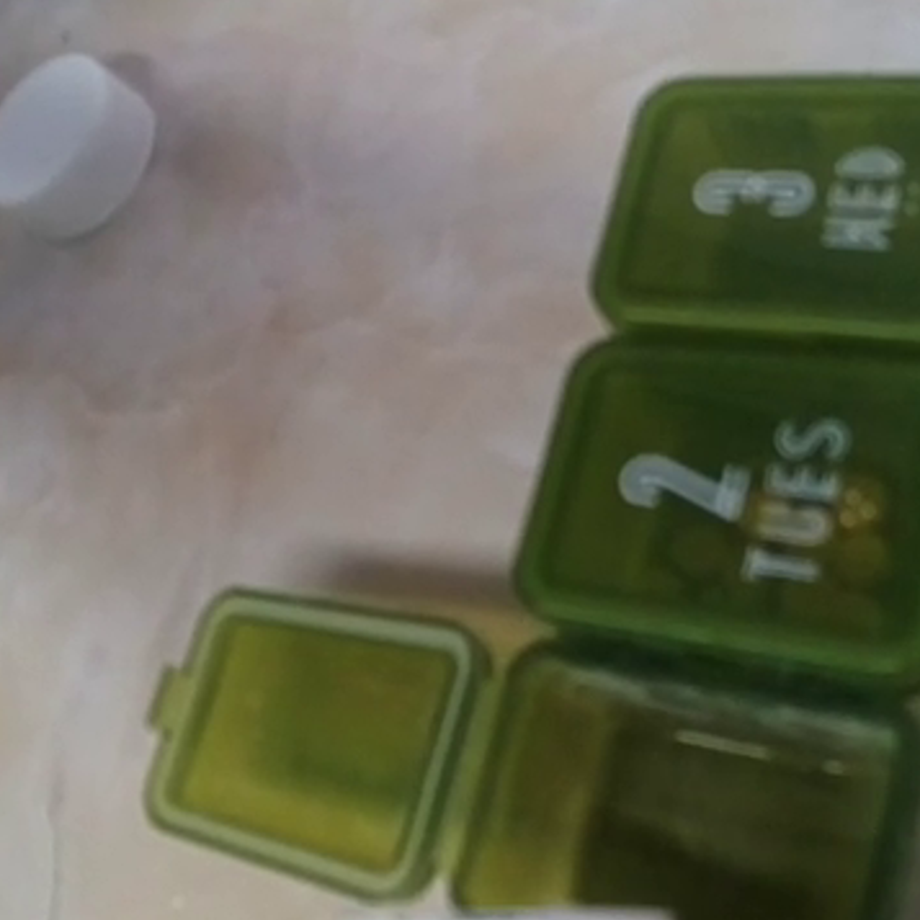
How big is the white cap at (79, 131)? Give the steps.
Real span ≈ 2.7 cm
Opposite edges: (13, 214), (120, 81)
Span in pixels = sqrt((120 - 13)^2 + (214 - 81)^2) = 171 px
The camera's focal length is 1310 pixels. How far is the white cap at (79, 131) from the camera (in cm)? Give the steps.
Distance = focal length * real span / span in pixels = 1310 * 2.7 / 171 = 20.7 cm
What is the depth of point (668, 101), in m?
0.130
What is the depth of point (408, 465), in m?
0.162
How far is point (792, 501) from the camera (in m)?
0.111
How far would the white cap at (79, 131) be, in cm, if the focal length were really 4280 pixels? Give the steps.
Distance = focal length * real span / span in pixels = 4280 * 2.7 / 171 = 67.6 cm
